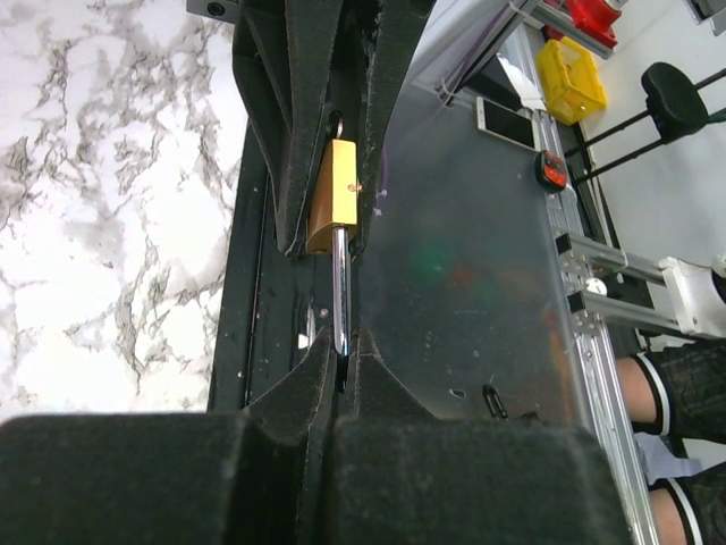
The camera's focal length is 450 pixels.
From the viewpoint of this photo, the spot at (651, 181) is 231 centimeters away.
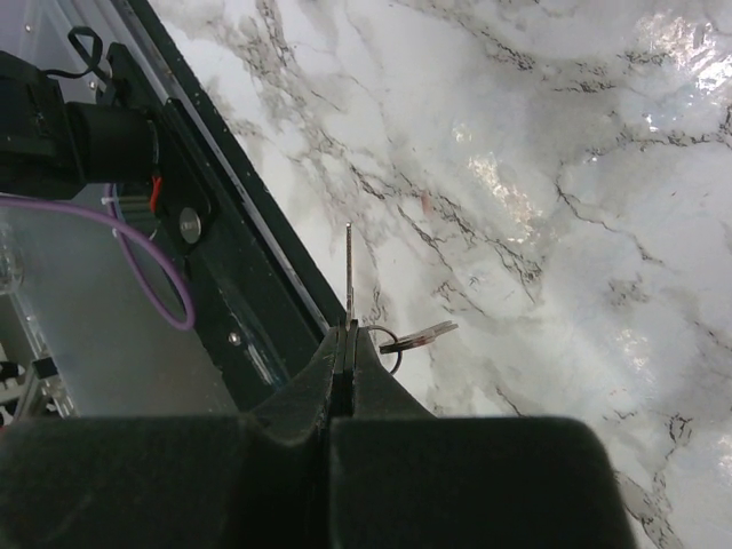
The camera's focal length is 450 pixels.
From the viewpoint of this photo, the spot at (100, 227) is 49 centimeters away.
